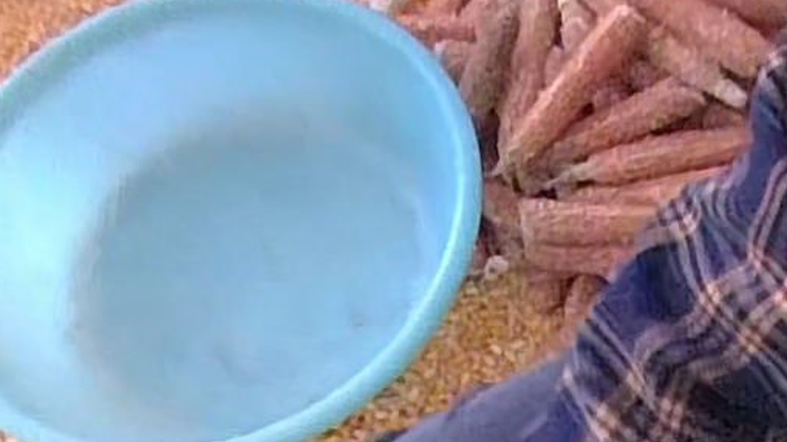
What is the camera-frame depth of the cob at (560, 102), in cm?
72.2
